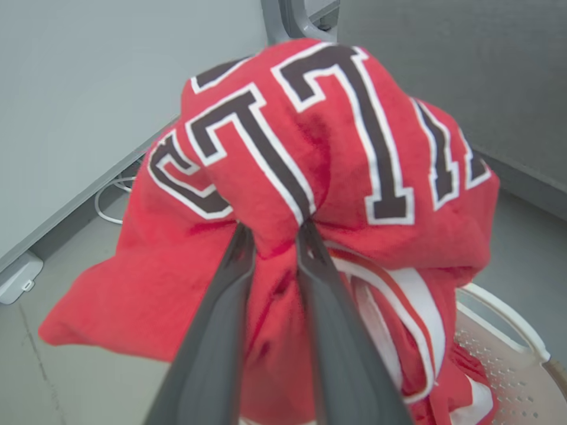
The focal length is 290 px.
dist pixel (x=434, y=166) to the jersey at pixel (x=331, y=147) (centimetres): 2.9
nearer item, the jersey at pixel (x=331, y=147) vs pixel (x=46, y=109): jersey at pixel (x=331, y=147)
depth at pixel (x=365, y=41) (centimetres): 39.4
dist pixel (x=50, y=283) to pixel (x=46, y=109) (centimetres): 30.7
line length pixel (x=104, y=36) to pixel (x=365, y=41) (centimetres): 38.4
